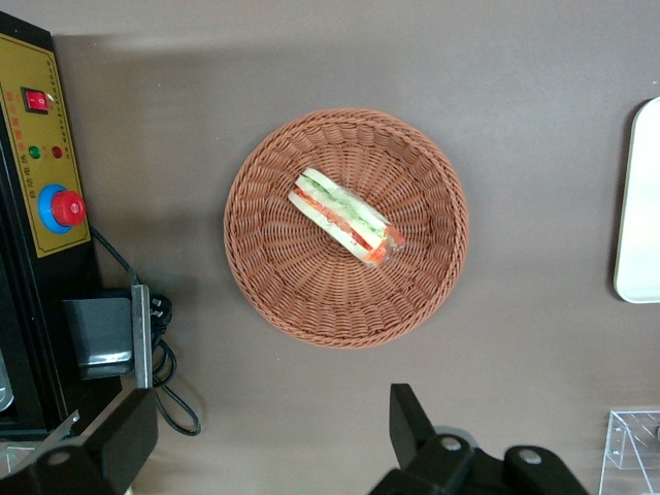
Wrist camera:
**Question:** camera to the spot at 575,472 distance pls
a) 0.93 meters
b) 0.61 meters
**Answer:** b)

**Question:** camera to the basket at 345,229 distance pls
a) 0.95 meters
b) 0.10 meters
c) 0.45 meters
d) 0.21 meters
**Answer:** c)

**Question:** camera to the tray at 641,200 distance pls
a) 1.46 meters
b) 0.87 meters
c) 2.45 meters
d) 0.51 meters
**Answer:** d)

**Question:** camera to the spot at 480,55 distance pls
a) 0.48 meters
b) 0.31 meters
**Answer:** a)

